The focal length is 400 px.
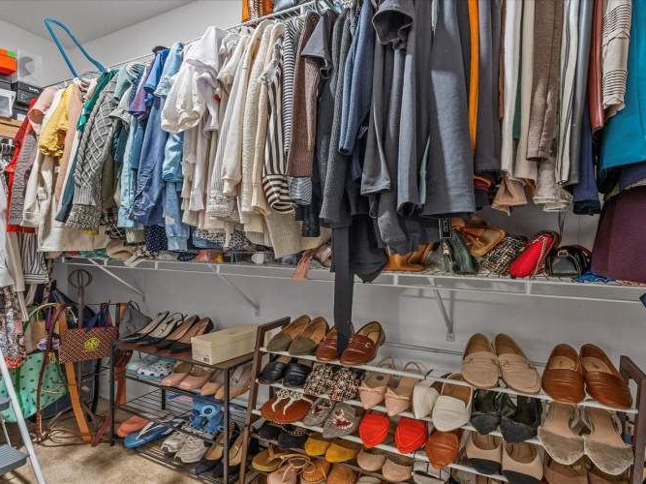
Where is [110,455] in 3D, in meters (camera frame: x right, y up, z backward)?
(-1.10, -1.10, -1.98)

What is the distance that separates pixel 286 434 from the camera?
1686 millimetres

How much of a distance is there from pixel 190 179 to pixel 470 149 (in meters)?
0.96

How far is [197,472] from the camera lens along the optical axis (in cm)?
178

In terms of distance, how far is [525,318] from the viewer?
162cm

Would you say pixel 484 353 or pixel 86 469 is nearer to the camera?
pixel 484 353

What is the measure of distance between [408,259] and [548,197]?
0.56 metres

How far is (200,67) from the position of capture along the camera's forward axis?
1.32 meters

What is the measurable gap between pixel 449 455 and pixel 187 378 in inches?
49.8

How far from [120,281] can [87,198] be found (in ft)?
3.47

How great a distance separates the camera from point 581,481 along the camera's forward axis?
1.27 meters

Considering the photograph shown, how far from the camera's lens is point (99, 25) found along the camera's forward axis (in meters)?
2.63

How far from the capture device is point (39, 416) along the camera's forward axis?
2147 mm

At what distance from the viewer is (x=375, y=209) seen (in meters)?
1.02

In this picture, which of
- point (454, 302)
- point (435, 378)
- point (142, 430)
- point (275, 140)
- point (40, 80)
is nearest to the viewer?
point (275, 140)

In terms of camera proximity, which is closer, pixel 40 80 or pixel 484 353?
pixel 484 353

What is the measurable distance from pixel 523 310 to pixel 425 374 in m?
0.48

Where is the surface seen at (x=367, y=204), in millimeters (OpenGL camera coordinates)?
(120, 103, -1100)

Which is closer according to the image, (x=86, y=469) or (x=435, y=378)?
(x=435, y=378)

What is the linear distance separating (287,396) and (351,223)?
3.11 ft

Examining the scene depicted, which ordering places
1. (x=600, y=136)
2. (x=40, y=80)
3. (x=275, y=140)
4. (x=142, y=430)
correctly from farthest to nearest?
(x=40, y=80)
(x=142, y=430)
(x=275, y=140)
(x=600, y=136)

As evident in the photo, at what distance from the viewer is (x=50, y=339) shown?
7.14 ft

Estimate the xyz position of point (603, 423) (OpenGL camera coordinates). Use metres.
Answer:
(0.84, -0.55, -1.25)
